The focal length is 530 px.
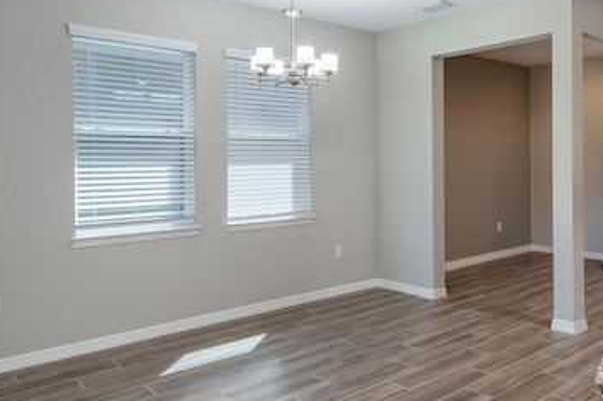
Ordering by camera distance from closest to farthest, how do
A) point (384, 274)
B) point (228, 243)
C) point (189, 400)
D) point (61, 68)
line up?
point (189, 400) → point (61, 68) → point (228, 243) → point (384, 274)

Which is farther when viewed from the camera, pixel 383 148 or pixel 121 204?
pixel 383 148

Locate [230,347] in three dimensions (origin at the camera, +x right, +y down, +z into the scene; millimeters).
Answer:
(-487, 1062, 4179)

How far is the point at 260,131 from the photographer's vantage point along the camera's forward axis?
4.98m

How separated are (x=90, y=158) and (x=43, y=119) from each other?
407mm

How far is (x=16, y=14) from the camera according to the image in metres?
3.88

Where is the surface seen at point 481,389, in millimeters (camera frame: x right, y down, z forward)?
(1085, 1132, 3158)

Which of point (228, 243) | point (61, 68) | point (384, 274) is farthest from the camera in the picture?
point (384, 274)

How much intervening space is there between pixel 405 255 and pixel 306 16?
2.59 metres

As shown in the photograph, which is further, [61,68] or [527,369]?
[61,68]

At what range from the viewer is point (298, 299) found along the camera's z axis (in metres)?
5.24

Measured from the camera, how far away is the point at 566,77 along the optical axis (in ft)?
12.4

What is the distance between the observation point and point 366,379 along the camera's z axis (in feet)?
11.3

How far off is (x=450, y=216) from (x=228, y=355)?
3.56m

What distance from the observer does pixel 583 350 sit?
3616 millimetres

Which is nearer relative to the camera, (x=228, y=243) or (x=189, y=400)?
(x=189, y=400)

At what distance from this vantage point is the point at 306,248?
528 centimetres

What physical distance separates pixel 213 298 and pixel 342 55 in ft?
8.59

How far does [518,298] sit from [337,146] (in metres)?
2.35

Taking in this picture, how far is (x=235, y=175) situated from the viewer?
16.1ft

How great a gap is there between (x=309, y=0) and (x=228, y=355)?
2908 mm

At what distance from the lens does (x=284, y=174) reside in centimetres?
516

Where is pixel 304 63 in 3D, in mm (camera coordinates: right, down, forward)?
(33, -941, 3628)
